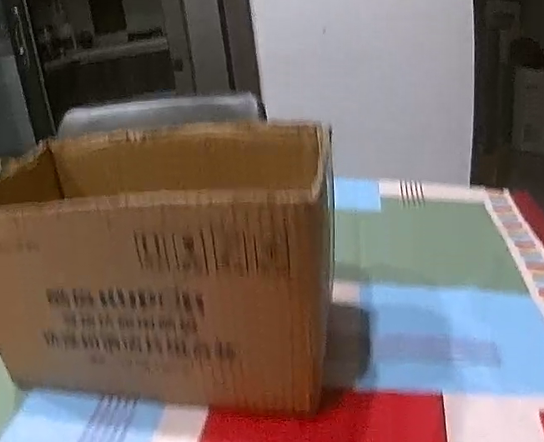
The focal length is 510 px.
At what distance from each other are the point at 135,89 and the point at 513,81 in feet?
8.366

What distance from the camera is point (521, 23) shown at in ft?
10.259

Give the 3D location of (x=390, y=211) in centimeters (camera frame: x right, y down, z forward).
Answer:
(14.0, -1.6, 60.5)

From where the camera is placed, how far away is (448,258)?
0.499 m

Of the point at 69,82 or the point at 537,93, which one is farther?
the point at 69,82

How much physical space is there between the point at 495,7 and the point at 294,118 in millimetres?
2660

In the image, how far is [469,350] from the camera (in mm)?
368

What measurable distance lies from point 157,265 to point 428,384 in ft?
0.667

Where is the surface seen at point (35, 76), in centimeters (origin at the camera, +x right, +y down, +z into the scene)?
(-76.0, -53.0, 157.4)

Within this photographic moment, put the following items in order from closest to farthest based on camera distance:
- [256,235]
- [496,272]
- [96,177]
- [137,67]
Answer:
[256,235] → [96,177] → [496,272] → [137,67]

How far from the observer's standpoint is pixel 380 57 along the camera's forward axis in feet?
4.423

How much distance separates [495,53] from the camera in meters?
3.166

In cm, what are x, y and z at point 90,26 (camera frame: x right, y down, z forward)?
(-133.0, -161.1, 371.0)

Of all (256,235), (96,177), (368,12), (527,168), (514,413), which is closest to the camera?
(256,235)

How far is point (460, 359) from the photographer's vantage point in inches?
14.12

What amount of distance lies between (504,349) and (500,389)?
0.047 meters

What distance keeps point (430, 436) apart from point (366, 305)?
0.150 meters

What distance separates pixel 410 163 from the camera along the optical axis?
4.797 feet

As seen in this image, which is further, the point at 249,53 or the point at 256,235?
the point at 249,53

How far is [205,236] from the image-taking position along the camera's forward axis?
0.261 meters

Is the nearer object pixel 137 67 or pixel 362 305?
pixel 362 305

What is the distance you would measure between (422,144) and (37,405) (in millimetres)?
1308

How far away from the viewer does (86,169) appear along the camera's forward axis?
0.416 meters
